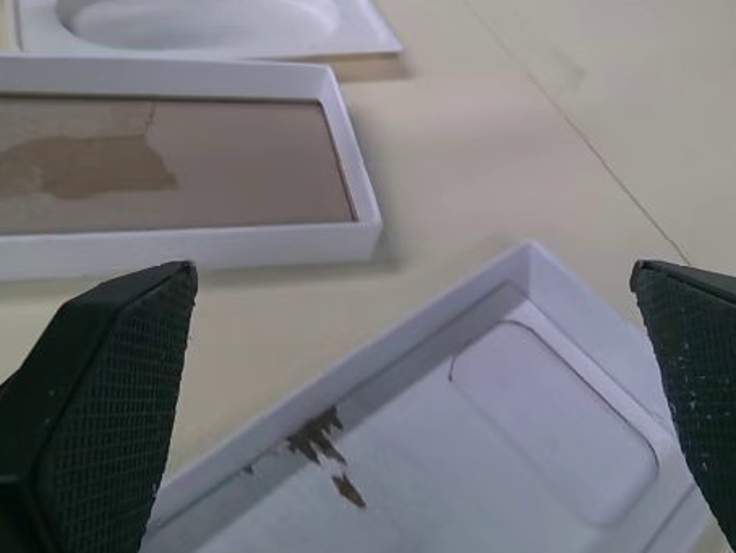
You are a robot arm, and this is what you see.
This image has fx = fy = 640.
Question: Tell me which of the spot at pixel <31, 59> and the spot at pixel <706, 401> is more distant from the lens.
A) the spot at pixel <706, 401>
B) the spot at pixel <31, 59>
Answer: B)

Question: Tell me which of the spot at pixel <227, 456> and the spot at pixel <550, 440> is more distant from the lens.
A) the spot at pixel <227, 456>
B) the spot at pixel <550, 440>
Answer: B)

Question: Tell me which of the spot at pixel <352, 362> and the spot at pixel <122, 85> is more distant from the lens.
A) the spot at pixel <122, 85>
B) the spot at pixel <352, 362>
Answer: A)

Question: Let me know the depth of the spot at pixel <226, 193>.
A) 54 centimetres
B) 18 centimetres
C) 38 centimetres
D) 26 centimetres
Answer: D)

